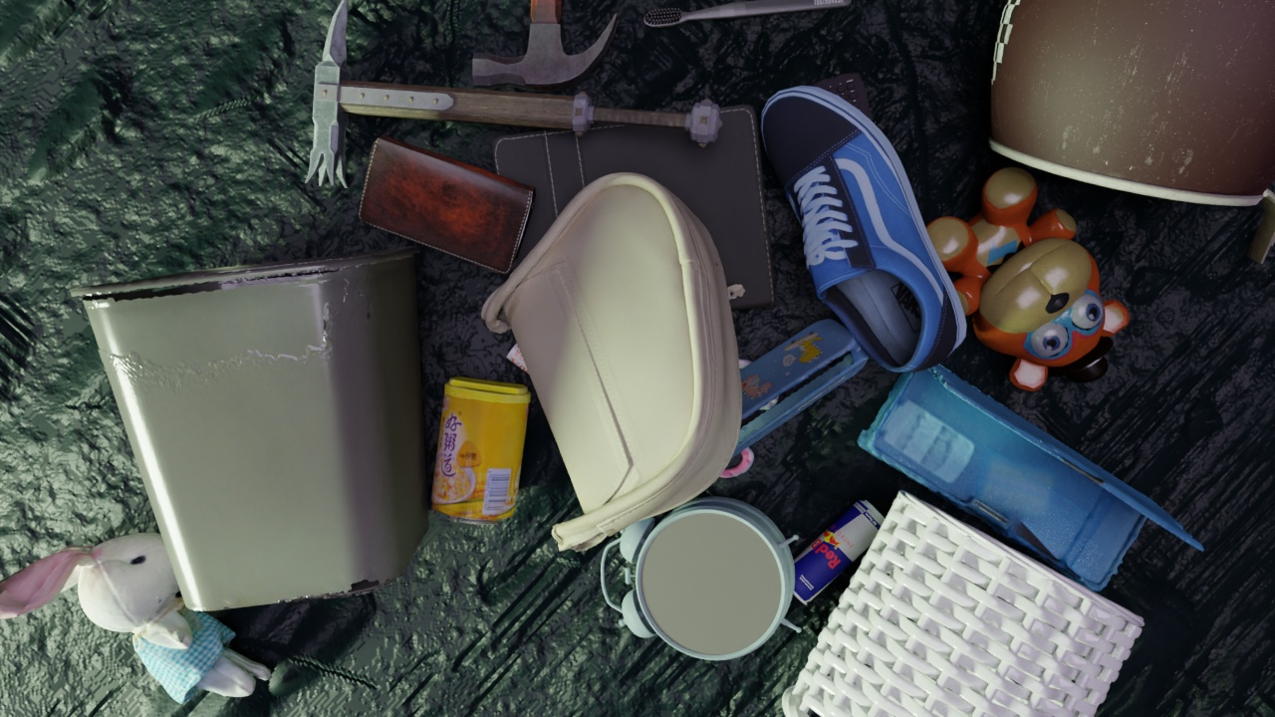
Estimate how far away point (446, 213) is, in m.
0.679
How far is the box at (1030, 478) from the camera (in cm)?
70.1
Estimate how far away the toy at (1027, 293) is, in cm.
70.7
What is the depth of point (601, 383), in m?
0.603
